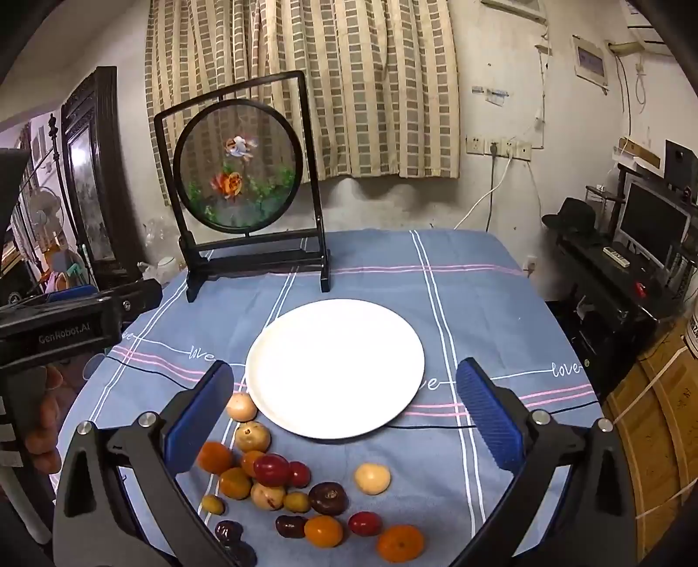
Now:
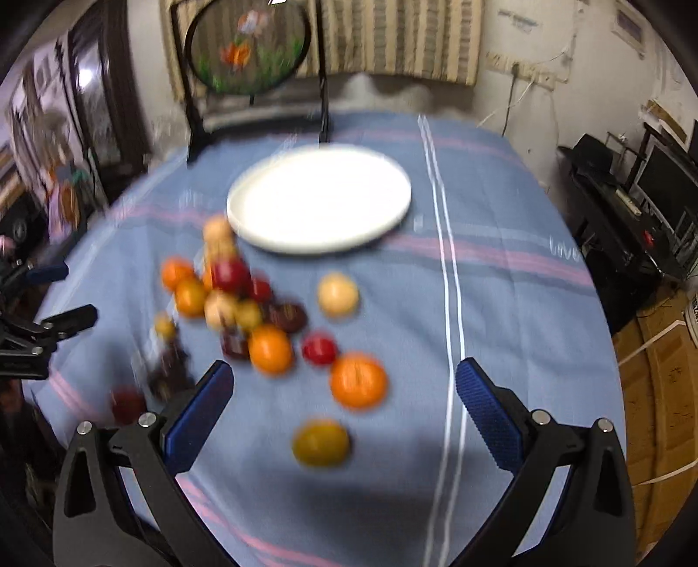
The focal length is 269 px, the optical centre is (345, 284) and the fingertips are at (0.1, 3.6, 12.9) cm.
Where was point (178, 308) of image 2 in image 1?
[224, 492]
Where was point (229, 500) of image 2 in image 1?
out of view
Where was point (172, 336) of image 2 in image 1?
[222, 515]
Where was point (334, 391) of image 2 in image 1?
[382, 554]
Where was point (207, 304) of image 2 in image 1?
[252, 490]
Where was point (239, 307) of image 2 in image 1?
[285, 494]
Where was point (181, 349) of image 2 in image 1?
[236, 527]
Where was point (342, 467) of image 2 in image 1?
out of view
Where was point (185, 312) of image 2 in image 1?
[232, 496]
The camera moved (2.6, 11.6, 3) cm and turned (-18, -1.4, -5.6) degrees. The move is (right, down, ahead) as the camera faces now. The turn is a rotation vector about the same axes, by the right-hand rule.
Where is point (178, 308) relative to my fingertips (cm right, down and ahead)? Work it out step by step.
Match in image 1: (224, 492)
Lens distortion: too large to triangulate
Depth by eye ≈ 24.2 cm
Right of the camera ≈ -17.5 cm
Down from the camera ≈ 2.5 cm
From the fingertips = (right, down, depth) - fingertips = (-17.5, 2.5, 24.2) - (0.1, 3.6, 12.9) = (-17.6, -1.1, 11.3) cm
Between the fingers? no
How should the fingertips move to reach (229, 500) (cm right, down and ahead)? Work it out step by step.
Match in image 1: out of view, so can't triangulate
Depth by eye ≈ 14.4 cm
Right of the camera ≈ -9.1 cm
Down from the camera ≈ 16.9 cm
From the fingertips = (right, down, depth) - fingertips = (-9.1, 16.9, 14.4) - (0.1, 3.6, 12.9) = (-9.2, 13.3, 1.5) cm
Between the fingers? no
